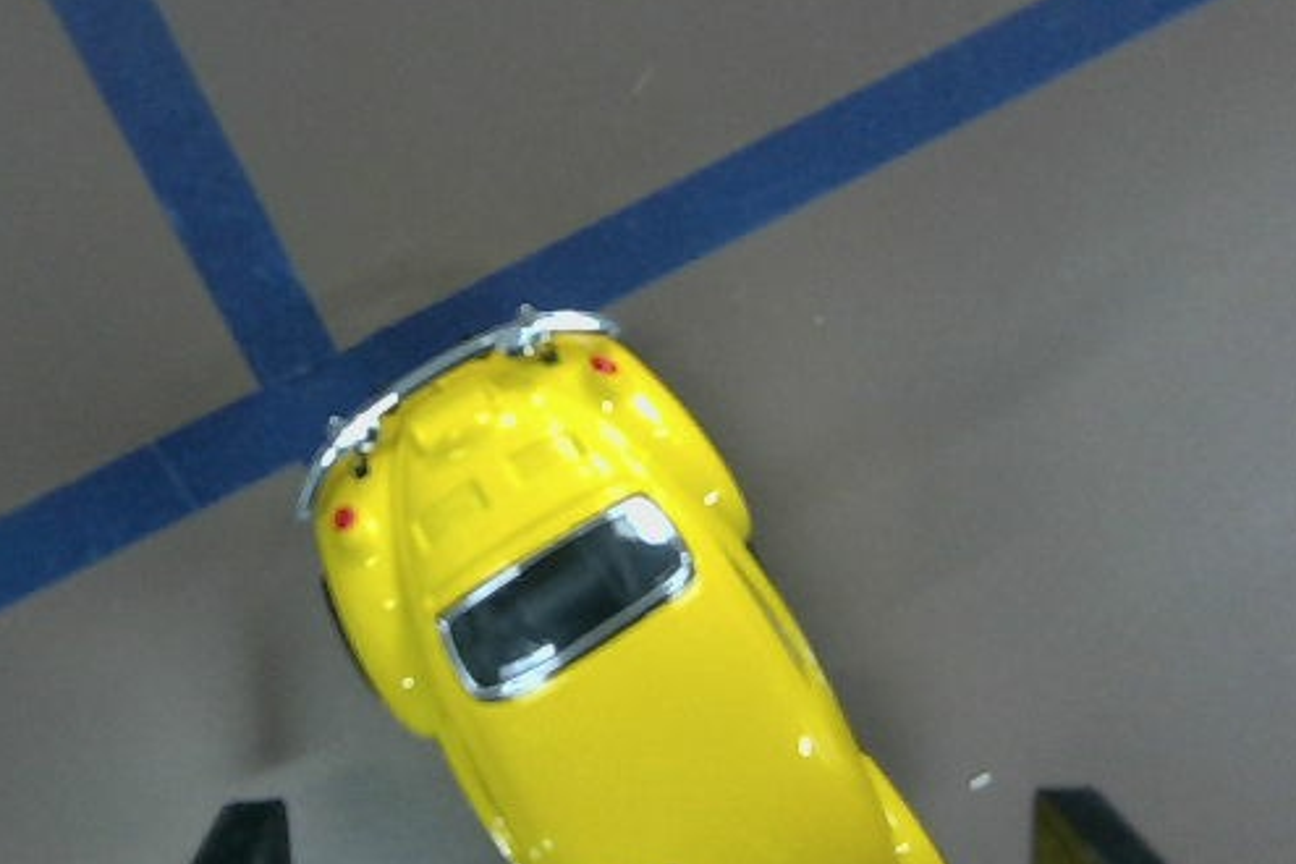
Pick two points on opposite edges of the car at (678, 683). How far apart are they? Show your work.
True size ≈ 4.0 cm
Edges: (470, 798), (794, 620)
Apparent size = √((794 - 470)² + (798 - 620)²) = 370 px
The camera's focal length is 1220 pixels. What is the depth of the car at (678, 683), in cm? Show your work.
Depth = focal length · true size / apparent size = 1220 · 4.0 / 370 = 13.2 cm
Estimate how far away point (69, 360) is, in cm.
13.7
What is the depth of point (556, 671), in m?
0.121
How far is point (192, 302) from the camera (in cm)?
13.9
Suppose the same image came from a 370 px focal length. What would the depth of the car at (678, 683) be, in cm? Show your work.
Depth = focal length · true size / apparent size = 370 · 4.0 / 370 = 4.0 cm
